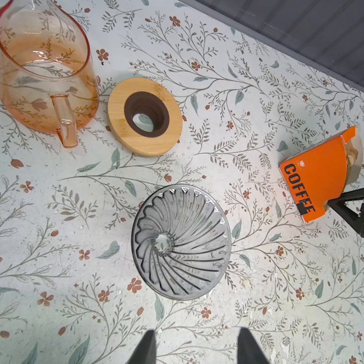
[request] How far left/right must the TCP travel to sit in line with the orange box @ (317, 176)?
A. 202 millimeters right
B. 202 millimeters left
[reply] A
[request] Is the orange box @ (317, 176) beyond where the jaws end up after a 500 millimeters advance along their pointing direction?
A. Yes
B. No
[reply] B
